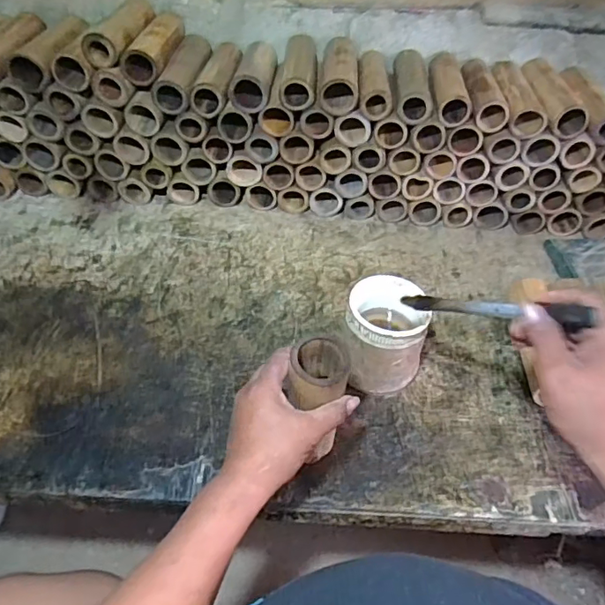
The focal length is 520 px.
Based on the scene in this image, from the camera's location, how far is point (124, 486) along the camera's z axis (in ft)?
1.912

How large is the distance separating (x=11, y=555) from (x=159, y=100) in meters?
0.867

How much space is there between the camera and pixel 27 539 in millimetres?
1048

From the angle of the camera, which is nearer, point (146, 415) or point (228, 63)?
point (146, 415)

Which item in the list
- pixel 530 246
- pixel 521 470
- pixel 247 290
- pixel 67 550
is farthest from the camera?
pixel 67 550

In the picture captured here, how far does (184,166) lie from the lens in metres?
0.858

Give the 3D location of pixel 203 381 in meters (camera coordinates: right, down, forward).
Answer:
(-0.125, 0.099, 0.669)

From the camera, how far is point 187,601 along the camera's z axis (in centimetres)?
37.7

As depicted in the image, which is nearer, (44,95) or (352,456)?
(352,456)

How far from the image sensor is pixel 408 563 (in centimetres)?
39.6

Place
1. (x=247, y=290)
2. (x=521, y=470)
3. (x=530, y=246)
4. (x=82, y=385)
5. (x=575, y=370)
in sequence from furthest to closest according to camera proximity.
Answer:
(x=530, y=246) > (x=247, y=290) > (x=82, y=385) > (x=521, y=470) > (x=575, y=370)

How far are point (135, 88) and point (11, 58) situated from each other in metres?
0.177

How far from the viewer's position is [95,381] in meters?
0.668

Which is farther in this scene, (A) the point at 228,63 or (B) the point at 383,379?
(A) the point at 228,63

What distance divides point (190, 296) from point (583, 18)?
0.775m

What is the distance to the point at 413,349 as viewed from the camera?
61.1cm

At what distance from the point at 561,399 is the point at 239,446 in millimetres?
260

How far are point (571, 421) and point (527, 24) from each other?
749 millimetres

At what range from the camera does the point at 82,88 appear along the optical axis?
77.6cm

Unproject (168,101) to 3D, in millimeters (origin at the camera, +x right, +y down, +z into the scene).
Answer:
(-206, -311, 796)

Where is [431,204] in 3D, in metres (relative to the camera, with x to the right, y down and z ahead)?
(0.226, -0.172, 0.890)

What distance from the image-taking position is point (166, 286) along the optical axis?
78.2 cm

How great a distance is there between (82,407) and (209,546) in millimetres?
314
